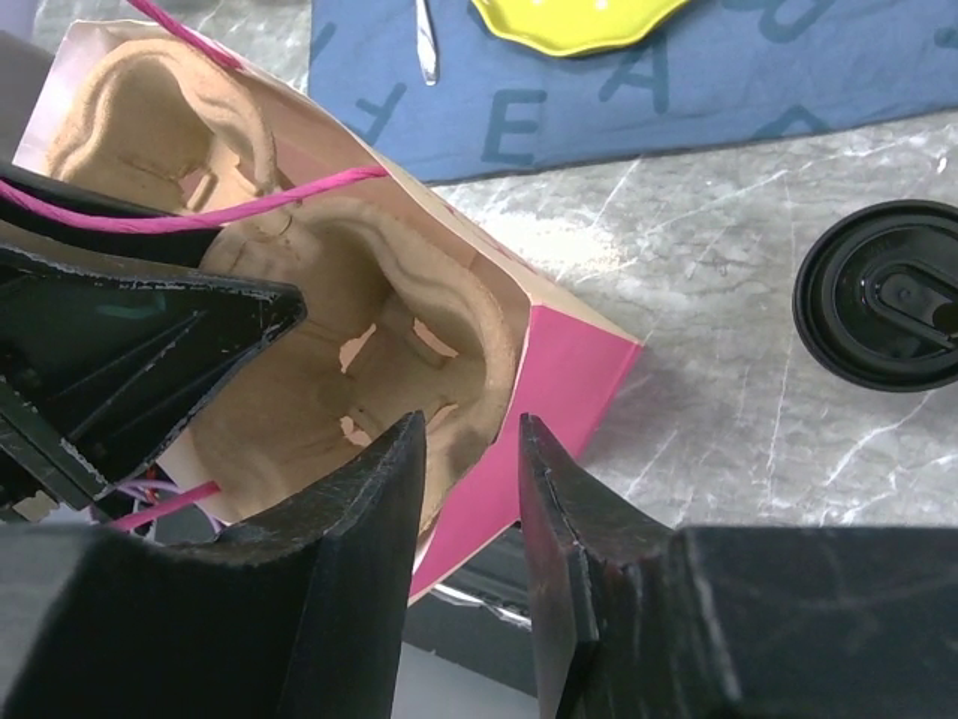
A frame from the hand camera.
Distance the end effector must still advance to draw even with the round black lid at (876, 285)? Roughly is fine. 0.12 m.
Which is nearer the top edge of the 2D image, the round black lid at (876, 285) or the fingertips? The round black lid at (876, 285).
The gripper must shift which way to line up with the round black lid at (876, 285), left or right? Right.
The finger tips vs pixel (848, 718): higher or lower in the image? Higher.
